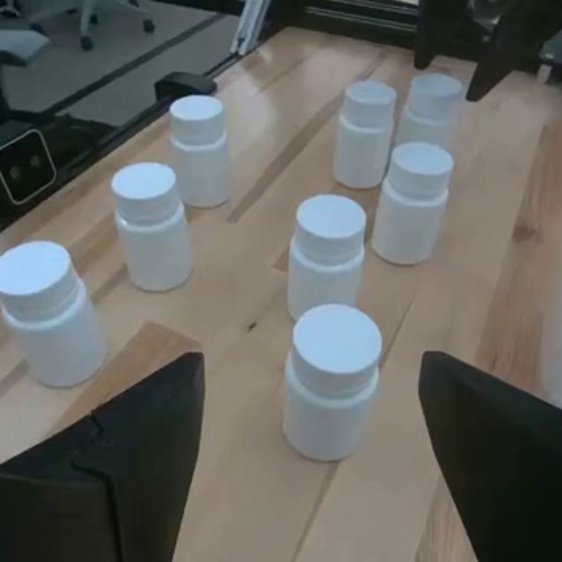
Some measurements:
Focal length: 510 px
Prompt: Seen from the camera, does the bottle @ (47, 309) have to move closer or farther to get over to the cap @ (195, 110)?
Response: farther

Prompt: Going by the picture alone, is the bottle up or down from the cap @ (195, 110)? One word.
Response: down

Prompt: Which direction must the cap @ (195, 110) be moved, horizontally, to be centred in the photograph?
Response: right

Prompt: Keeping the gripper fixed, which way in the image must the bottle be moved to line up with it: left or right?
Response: right

